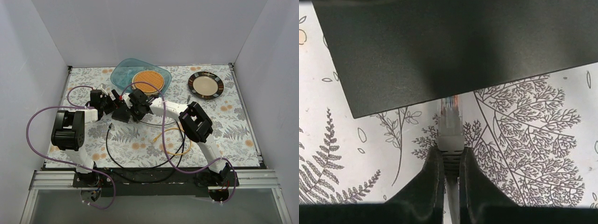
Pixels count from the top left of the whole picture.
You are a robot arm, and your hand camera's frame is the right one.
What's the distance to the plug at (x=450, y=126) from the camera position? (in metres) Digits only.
0.133
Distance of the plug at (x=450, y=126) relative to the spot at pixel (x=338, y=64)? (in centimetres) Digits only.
5.6
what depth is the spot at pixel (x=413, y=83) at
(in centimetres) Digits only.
11.9
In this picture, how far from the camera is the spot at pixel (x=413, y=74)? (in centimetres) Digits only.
11.8
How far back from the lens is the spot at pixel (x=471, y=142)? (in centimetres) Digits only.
14.9
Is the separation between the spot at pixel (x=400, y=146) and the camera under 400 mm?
Yes
